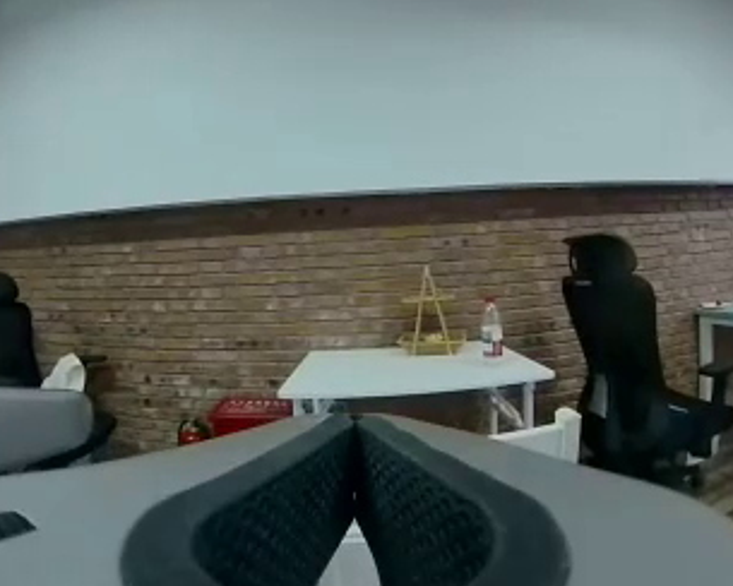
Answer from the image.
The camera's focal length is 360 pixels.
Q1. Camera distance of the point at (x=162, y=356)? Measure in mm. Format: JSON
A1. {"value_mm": 1602}

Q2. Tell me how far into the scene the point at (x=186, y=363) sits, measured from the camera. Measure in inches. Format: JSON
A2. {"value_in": 63.1}

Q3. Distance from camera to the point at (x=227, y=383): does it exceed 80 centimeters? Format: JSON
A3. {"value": true}

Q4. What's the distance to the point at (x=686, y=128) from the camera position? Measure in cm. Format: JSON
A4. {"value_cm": 142.1}

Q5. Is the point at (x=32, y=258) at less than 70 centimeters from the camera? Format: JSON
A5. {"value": false}

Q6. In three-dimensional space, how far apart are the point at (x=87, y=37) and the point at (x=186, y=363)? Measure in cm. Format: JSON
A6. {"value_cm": 185.7}

